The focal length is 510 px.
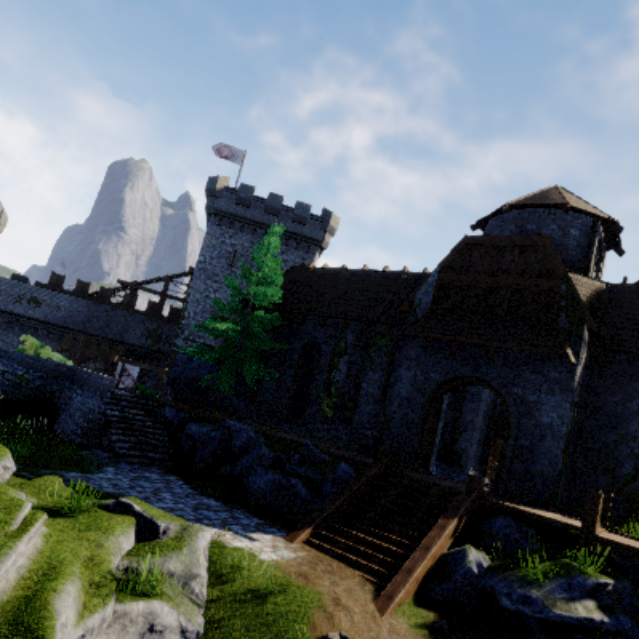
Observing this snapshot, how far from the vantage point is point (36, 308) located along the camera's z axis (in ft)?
139

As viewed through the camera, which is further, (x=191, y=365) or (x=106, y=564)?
(x=191, y=365)

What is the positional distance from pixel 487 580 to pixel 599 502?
144 inches

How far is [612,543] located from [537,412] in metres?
4.89

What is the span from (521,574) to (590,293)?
12600mm

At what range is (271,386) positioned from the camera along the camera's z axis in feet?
86.4

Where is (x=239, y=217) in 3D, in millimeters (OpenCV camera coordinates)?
(-6864, -8734, 44950)

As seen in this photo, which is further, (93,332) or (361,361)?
(93,332)

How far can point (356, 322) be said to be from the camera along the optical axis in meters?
24.6

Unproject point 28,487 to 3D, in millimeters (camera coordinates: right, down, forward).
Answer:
(-6323, 3682, 11086)

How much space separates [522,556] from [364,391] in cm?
1167

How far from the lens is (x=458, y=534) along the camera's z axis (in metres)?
13.6

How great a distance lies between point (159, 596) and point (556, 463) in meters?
12.5

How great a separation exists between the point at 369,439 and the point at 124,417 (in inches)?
400

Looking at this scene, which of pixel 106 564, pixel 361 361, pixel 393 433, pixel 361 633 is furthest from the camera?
pixel 361 361

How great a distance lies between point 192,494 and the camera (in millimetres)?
15082

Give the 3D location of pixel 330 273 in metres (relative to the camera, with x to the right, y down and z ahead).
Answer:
(0.65, -2.47, 28.28)

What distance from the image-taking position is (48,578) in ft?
23.4

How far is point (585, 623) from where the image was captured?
10351 mm

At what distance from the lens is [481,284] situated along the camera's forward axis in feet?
61.3

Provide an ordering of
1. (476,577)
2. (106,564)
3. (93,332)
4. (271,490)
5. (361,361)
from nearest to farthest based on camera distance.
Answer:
(106,564) → (476,577) → (271,490) → (361,361) → (93,332)

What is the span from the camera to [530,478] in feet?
52.0

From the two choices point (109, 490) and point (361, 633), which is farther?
point (109, 490)
